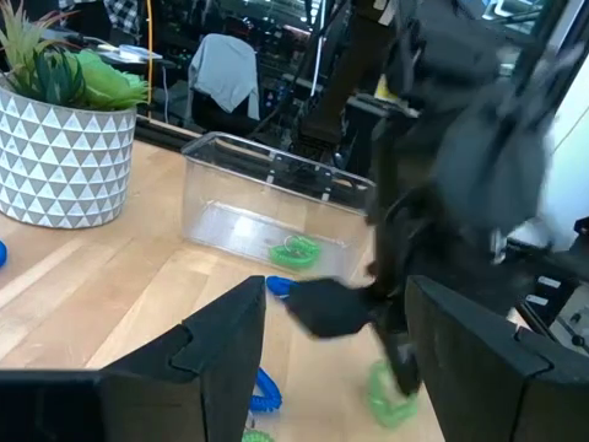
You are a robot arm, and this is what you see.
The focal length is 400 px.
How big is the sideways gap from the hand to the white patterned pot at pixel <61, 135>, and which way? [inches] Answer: Left 9.1 in.
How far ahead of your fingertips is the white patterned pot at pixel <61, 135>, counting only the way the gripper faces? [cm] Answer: About 27.0 cm.
